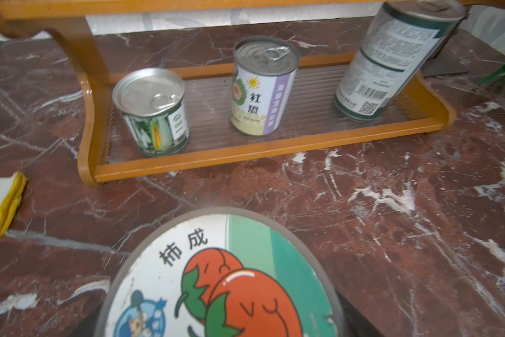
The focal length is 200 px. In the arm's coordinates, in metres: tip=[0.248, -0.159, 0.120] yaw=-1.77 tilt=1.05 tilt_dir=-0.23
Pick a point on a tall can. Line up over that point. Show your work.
Tall can: pixel (409, 27)
Where the gripper would land: (223, 290)
Offset right in the picture ≈ 0.188 m
Offset up in the picture ≈ 0.220 m
Picture right, in the arm's axes = (cos(yaw), sin(yaw)) = (cos(-1.77), sin(-1.77)) = (-0.198, -0.980)
Picture up, in the arm's axes = (-sin(yaw), cos(yaw)) = (0.980, -0.198)
Move = offset right · picture right + offset up · picture up = 0.188 · (-0.198, -0.980) + 0.220 · (0.980, -0.198) = (0.178, -0.228) m
Goal = tip + move = (0.248, -0.159) + (0.178, -0.228) = (0.426, -0.387) m
Length of the move = √(0.178² + (-0.228)²) = 0.289 m
Lined up already (within 0.02 m)? 0.289 ≥ 0.02, so no
